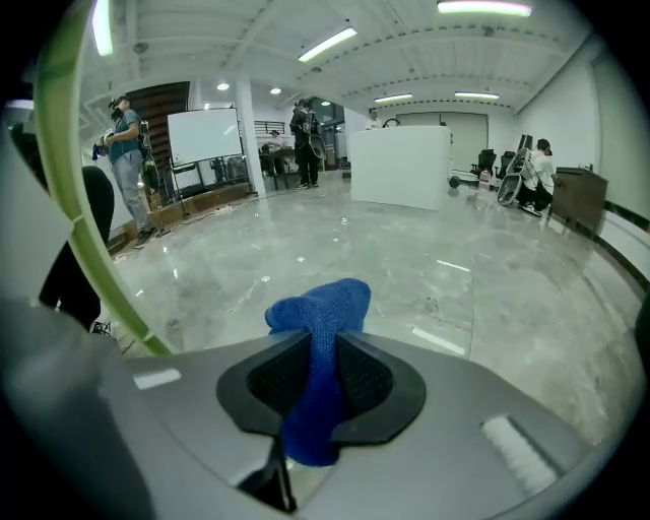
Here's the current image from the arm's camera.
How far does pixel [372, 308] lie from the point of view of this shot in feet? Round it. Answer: About 1 ft.
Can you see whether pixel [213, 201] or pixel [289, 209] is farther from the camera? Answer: Pixel [213, 201].
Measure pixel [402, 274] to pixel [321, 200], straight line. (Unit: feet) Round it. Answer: About 4 ft.
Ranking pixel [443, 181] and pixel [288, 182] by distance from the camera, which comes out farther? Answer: Pixel [288, 182].
